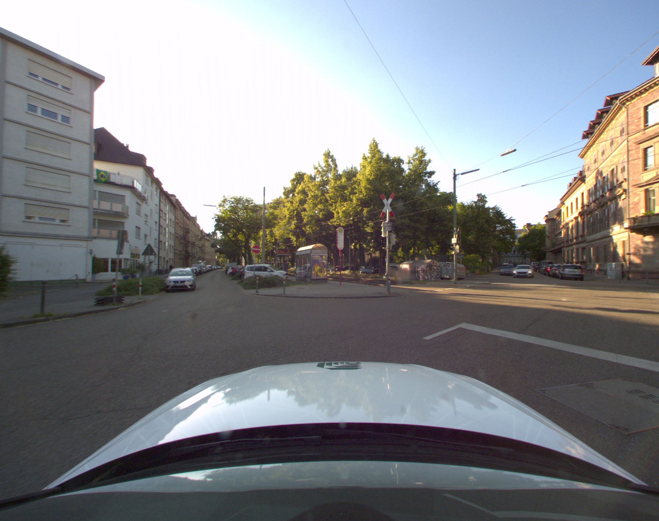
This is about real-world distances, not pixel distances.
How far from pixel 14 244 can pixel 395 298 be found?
2940cm

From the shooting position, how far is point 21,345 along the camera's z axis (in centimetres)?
521

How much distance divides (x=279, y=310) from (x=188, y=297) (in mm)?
7643

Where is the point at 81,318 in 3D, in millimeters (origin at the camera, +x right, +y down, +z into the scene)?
(-7265, 1671, 8024)

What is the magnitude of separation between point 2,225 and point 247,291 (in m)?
21.0

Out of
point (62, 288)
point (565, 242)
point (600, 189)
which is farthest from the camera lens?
point (565, 242)

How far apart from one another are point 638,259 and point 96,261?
50.3 m

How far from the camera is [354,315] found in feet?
25.0

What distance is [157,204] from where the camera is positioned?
45555 mm

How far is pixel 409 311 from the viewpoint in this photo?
8.16m

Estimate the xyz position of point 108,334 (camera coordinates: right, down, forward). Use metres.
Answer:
(-4.81, 1.59, 5.94)

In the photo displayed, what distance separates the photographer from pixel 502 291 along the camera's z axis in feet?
43.6

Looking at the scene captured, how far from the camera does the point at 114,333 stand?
603 centimetres

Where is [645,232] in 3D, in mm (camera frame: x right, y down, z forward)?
(27482, -2378, 22609)

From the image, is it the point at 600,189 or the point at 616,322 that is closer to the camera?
the point at 616,322

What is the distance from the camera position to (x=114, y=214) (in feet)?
94.3

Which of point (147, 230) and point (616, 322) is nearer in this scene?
point (616, 322)

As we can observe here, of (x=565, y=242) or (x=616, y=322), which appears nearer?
(x=616, y=322)

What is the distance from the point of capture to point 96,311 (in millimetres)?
9200

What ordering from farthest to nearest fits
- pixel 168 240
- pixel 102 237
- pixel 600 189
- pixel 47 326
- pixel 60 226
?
1. pixel 168 240
2. pixel 600 189
3. pixel 102 237
4. pixel 60 226
5. pixel 47 326

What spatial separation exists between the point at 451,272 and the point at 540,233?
7243 centimetres

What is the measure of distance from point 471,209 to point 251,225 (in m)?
36.5

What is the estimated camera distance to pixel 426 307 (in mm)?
8909
